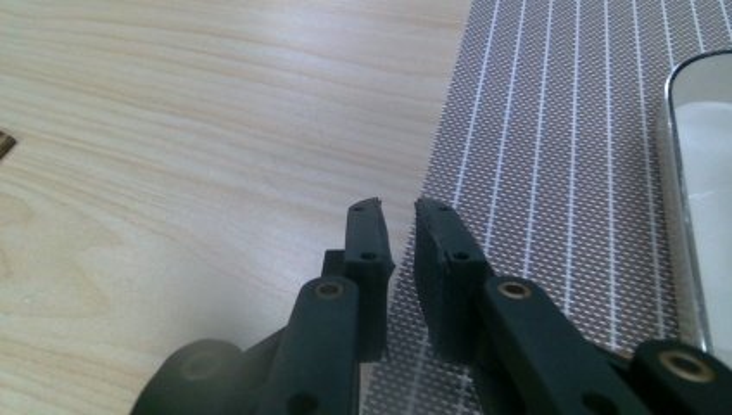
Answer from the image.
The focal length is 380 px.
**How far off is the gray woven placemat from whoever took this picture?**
Roughly 0.139m.

